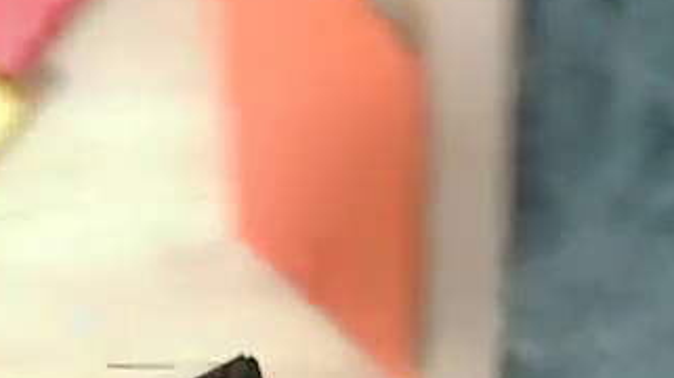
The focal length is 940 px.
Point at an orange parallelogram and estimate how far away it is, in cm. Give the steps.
Pixel: (322, 133)
Endpoints: (228, 129), (426, 122)
Span in pixels = √((426 - 228)² + (129 - 122)²) = 198 px
Actual span ≈ 2.7 cm
Depth = focal length × actual span / span in pixels = 940 × 2.7 / 198 = 12.8 cm
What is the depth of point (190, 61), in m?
0.130
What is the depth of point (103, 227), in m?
0.139
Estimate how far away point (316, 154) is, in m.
0.132
